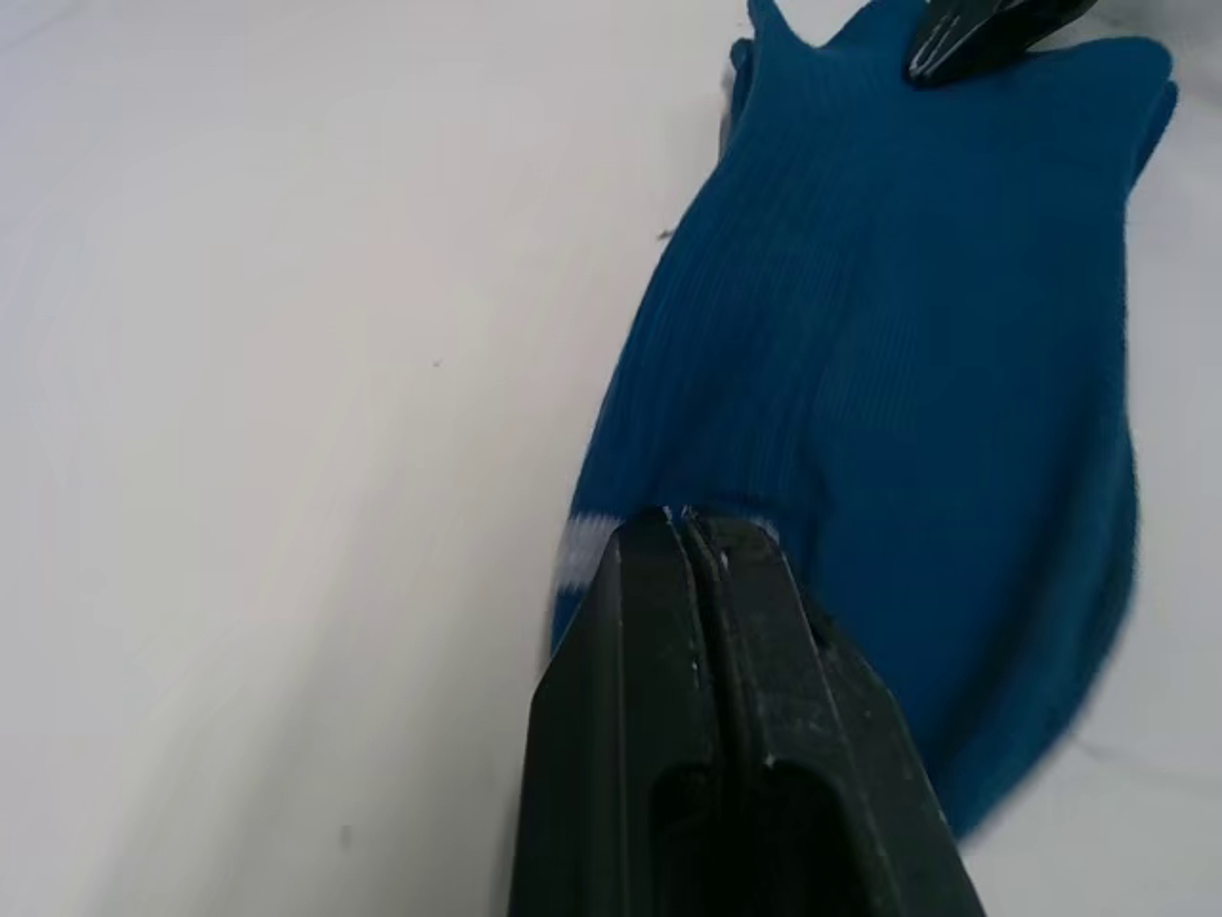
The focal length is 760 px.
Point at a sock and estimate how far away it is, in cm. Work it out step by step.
Location: (871, 363)
Edges: (648, 287), (1133, 467)
Size in the image = sqrt((1133 - 648)^2 + (467 - 287)^2) = 517 px
Real size ≈ 7.8 cm
Depth = focal length * real size / size in the image = 760 * 7.8 / 517 = 11.5 cm
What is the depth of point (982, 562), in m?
0.098
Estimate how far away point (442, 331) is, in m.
0.146
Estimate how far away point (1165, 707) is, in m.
0.089
